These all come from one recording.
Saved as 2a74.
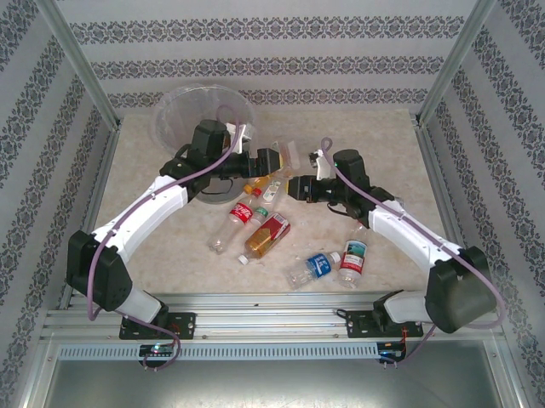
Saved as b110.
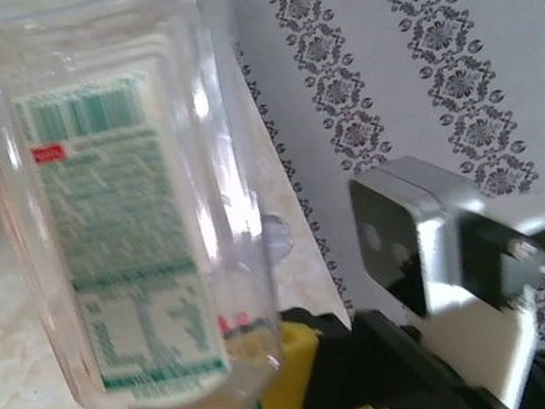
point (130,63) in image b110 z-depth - 10.0 cm
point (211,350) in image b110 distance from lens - 12.1 cm
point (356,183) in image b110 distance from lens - 18.4 cm
